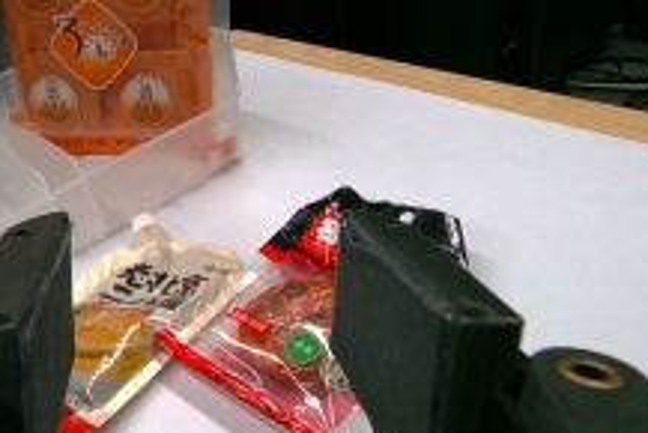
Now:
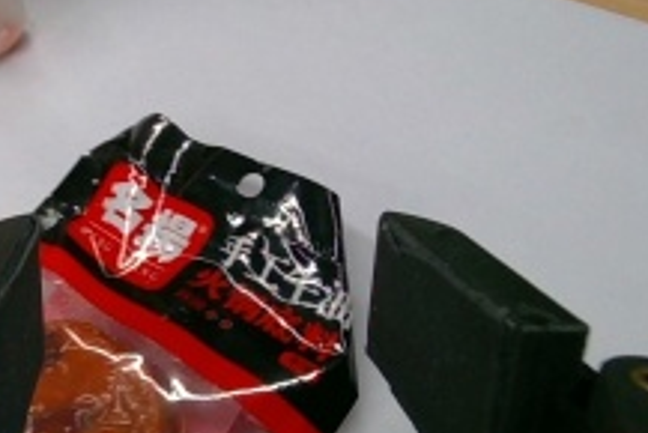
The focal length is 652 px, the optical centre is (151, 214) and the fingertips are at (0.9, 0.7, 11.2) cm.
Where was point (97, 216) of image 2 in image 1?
[313, 236]
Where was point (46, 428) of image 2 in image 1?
[310, 319]
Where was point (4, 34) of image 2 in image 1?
[229, 154]
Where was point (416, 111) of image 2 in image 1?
[506, 194]
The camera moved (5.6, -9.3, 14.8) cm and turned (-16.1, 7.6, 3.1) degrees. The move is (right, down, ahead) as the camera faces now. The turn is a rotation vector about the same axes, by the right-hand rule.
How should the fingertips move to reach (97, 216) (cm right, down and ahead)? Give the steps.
In image 1: (313, 236)
Lens distortion: small
Corrected for the turn = (313, 236) rotated by (16.1, -7.6, -3.1) degrees = (223, 44)
Disparity in y = 44 − 216 = -172 px
Pixels from centre = 44 − 214 = -170 px
Depth = (focal length × move down − pixels from centre × move ahead) / disparity = (652 × (-9.3) − (-170) × 14.8) / (-172) = (-6063.6 − (-2516)) / (-172) = -3547.6 / (-172) = 20.6 cm
Right of the camera = (x − centre x) × depth / focal length = (97 − 151) × 20.6 / 652 = -1.7 cm
Down from the camera = (y − centre y) × depth / focal length = (216 − 214) × 20.6 / 652 = 0.1 cm
Offset = (right, down, depth) − fingertips = (-1.7, 0.1, 20.6) − (0.9, 0.7, 11.2) = (-2.6, -0.6, 9.4) cm
If I closed now, would that point be between the fingertips? no
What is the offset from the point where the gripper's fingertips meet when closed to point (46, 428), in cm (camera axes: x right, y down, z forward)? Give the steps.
In image 1: (310, 319)
Lens distortion: small
Corrected for the turn = (310, 319) rotated by (16.1, -7.6, -3.1) degrees = (220, 128)
Disparity in y = 128 − 428 = -300 px
Pixels from centre = 128 − 214 = -86 px
Depth = (focal length × move down − pixels from centre × move ahead) / disparity = (652 × (-9.3) − (-86) × 14.8) / (-300) = (-6063.6 − (-1272.8)) / (-300) = -4790.8 / (-300) = 16.0 cm
Right of the camera = (x − centre x) × depth / focal length = (46 − 151) × 16.0 / 652 = -2.6 cm
Down from the camera = (y − centre y) × depth / focal length = (428 − 214) × 16.0 / 652 = 5.3 cm
Offset = (right, down, depth) − fingertips = (-2.6, 5.3, 16.0) − (0.9, 0.7, 11.2) = (-3.5, 4.6, 4.8) cm
If I closed now, would that point be between the fingertips? no
